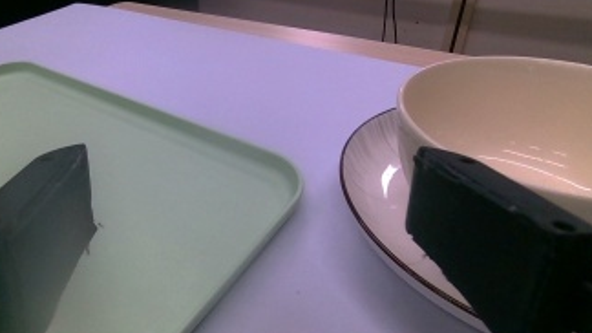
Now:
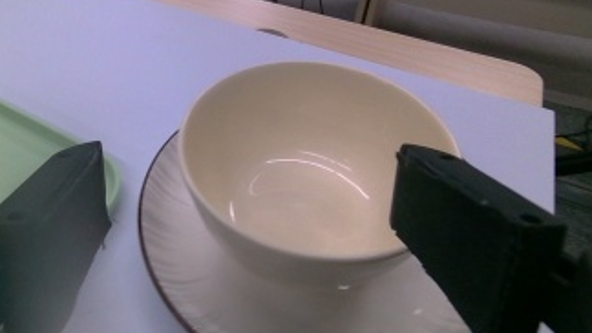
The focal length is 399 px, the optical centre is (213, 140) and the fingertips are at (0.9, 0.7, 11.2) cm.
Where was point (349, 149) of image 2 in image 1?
[556, 144]
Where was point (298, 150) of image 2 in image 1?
[495, 148]
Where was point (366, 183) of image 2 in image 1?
[584, 177]
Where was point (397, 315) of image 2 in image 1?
out of view
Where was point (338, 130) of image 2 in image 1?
[540, 126]
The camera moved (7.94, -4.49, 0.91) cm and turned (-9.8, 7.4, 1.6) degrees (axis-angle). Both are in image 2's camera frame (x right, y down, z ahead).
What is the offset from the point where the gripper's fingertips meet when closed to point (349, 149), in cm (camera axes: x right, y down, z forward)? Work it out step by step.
Same point in image 1: (556, 144)
Lens distortion: small
Without the rotation = (556, 144) rotated by (9.8, -7.4, -1.6) degrees = (478, 70)
Shift in x = 478 - 349 = 129 px
Pixels from centre = 478 - 213 = 265 px
Depth = (focal length * move right - pixels from centre * move ahead) / shift = (399 * 7.94 - 265 * 0.91) / 129 = (3168.06 - 241.15) / 129 = 2926.91 / 129 = 22.7 cm
Right of the camera = (x - centre x) * depth / focal length = (349 - 213) * 22.7 / 399 = 7.7 cm
Down from the camera = (y - centre y) * depth / focal length = (149 - 140) * 22.7 / 399 = 0.5 cm
Offset = (right, down, depth) - fingertips = (7.7, 0.5, 22.7) - (0.9, 0.7, 11.2) = (6.8, -0.2, 11.5) cm
If I closed now, would that point be between the fingertips? no
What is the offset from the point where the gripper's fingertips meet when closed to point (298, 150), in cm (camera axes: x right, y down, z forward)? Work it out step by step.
Same point in image 1: (495, 148)
Lens distortion: small
Without the rotation = (495, 148) rotated by (9.8, -7.4, -1.6) degrees = (426, 75)
Shift in x = 426 - 298 = 128 px
Pixels from centre = 426 - 213 = 213 px
Depth = (focal length * move right - pixels from centre * move ahead) / shift = (399 * 7.94 - 213 * 0.91) / 128 = (3168.06 - 193.83) / 128 = 2974.23 / 128 = 23.2 cm
Right of the camera = (x - centre x) * depth / focal length = (298 - 213) * 23.2 / 399 = 4.9 cm
Down from the camera = (y - centre y) * depth / focal length = (150 - 140) * 23.2 / 399 = 0.6 cm
Offset = (right, down, depth) - fingertips = (4.9, 0.6, 23.2) - (0.9, 0.7, 11.2) = (4.0, -0.1, 12.0) cm
If I closed now, would that point be between the fingertips? no
